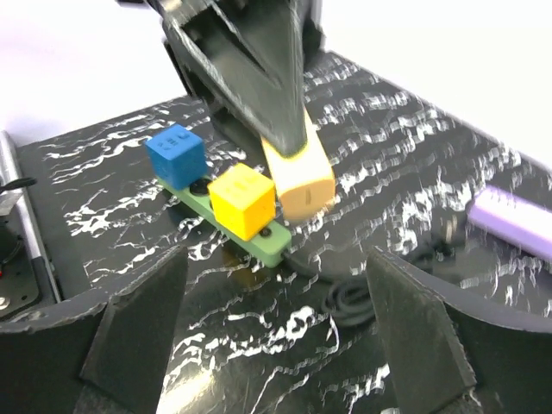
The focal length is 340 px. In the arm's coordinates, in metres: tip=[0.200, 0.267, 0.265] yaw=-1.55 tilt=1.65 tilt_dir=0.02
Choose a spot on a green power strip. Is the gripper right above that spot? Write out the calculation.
Green power strip: pixel (267, 246)
Going straight down, the gripper lands at: (275, 410)
Gap right in the picture ≈ -0.010 m
Gap up in the picture ≈ 0.174 m
Picture right, in the arm's axes = (cos(yaw), sin(yaw)) = (cos(-1.55), sin(-1.55)) = (0.021, -1.000)
Picture up, in the arm's axes = (-sin(yaw), cos(yaw)) = (1.000, 0.021)
Move = gap right * picture right + gap up * picture up = -0.010 * (0.021, -1.000) + 0.174 * (1.000, 0.021) = (0.174, 0.014) m
Goal = tip + move = (0.200, 0.267) + (0.174, 0.014) = (0.374, 0.281) m
Distance to move = sqrt(0.174^2 + 0.014^2) = 0.175 m
Lined up (within 0.02 m)? 0.175 >= 0.02, so no
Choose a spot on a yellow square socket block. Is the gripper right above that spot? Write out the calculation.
Yellow square socket block: pixel (242, 194)
Going straight down, the gripper lands at: (275, 410)
Gap right in the picture ≈ -0.040 m
Gap up in the picture ≈ 0.202 m
Picture right, in the arm's axes = (cos(yaw), sin(yaw)) = (cos(-1.55), sin(-1.55)) = (0.021, -1.000)
Picture up, in the arm's axes = (-sin(yaw), cos(yaw)) = (1.000, 0.021)
Move = gap right * picture right + gap up * picture up = -0.040 * (0.021, -1.000) + 0.202 * (1.000, 0.021) = (0.201, 0.044) m
Goal = tip + move = (0.200, 0.267) + (0.201, 0.044) = (0.401, 0.311) m
Distance to move = sqrt(0.201^2 + 0.044^2) = 0.206 m
Lined up (within 0.02 m)? 0.206 >= 0.02, so no
